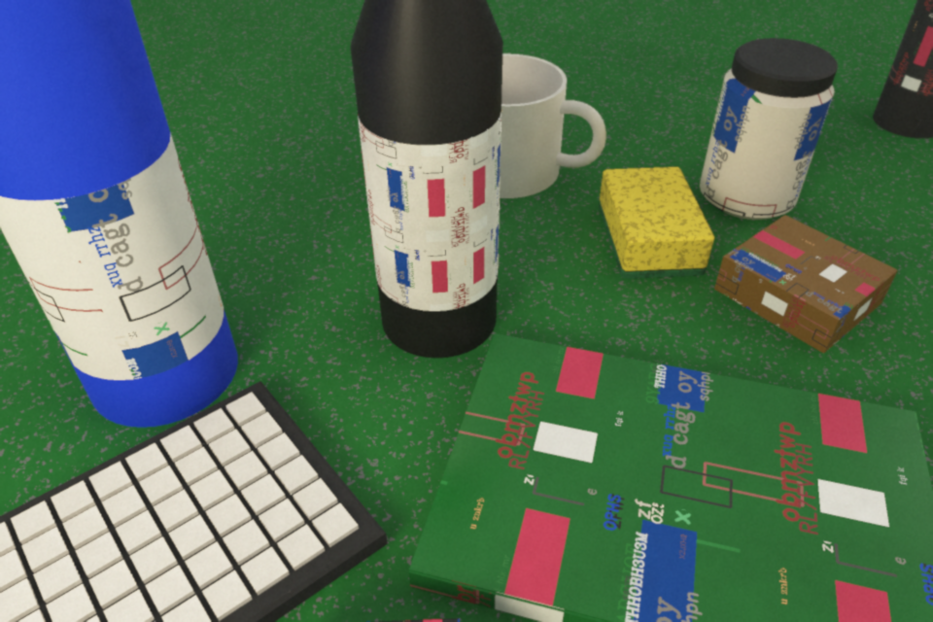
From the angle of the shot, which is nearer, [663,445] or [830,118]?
[663,445]

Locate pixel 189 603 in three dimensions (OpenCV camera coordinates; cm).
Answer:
(-12.4, 13.0, 33.5)

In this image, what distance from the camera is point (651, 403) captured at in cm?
42.1

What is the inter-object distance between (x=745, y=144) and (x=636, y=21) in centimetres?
39.9

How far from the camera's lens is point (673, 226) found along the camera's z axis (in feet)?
1.686

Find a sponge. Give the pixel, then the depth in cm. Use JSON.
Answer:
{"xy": [654, 224], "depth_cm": 51.6}

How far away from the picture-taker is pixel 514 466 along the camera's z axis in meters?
0.391

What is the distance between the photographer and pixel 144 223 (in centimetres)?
35.6

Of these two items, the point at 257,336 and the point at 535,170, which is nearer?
the point at 257,336

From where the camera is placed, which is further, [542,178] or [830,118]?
[830,118]

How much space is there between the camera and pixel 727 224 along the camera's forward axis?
573 millimetres

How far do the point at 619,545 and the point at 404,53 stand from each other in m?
0.251

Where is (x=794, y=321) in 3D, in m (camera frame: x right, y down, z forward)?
(0.208, 0.006, 0.476)

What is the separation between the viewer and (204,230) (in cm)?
57.3

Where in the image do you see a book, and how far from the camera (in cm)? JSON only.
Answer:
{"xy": [675, 498], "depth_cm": 37.5}

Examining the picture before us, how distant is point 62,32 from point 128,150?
0.186ft

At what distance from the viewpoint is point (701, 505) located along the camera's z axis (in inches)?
14.64

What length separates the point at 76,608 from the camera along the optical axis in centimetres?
33.4

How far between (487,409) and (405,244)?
0.336ft
